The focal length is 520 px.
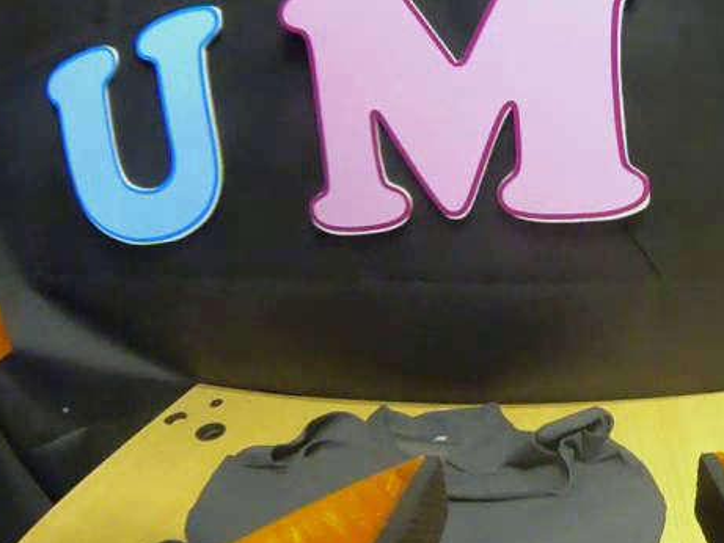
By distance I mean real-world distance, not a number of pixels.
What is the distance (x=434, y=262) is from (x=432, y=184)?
10.5 cm

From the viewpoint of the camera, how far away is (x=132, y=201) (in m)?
0.63

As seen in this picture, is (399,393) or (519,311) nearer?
(519,311)

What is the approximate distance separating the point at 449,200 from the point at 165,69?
1.308ft

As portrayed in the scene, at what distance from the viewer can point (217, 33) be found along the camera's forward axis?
511 mm

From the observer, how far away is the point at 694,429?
1.643ft

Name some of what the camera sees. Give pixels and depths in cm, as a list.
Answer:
- grey garment (490, 512): 47.7 cm

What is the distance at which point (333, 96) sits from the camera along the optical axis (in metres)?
0.49

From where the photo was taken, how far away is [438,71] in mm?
447

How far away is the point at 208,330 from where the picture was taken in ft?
2.48

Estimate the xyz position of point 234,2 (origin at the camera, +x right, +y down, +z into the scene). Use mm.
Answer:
(-176, -328, 490)

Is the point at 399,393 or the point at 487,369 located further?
the point at 399,393

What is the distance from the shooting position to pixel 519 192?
1.548 ft

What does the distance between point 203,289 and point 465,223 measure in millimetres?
395

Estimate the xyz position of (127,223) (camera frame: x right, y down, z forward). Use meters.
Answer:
(-0.332, -0.066, 0.642)

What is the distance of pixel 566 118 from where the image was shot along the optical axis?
0.42 meters

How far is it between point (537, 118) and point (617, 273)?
0.21m
